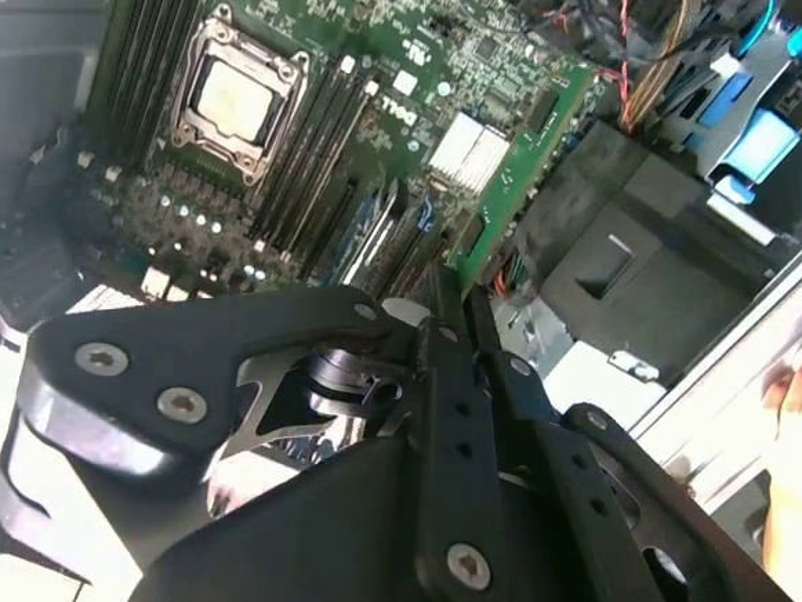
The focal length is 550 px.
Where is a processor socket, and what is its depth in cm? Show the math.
Pixel: (240, 95)
Endpoints: (206, 151), (261, 44)
Span in the image = √((261 − 206)² + (151 − 44)²) = 120 px
True span ≈ 8.4 cm
Depth = focal length × true span ÷ span in the image = 550 × 8.4 ÷ 120 = 38.5 cm
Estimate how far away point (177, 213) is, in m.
0.419
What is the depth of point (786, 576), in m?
0.629
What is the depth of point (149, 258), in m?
0.436
